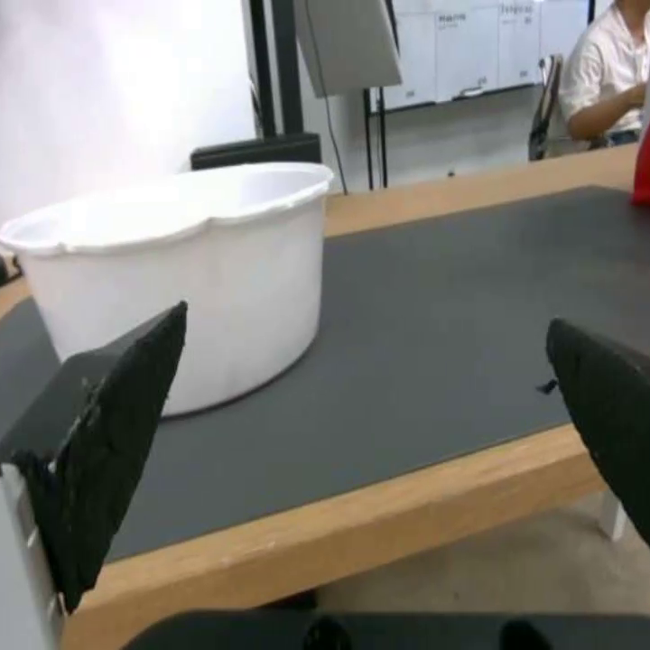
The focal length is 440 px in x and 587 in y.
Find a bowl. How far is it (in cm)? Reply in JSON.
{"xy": [186, 262], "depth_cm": 24.7}
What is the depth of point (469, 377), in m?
0.289
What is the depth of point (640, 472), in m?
0.090
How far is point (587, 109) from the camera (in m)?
1.844
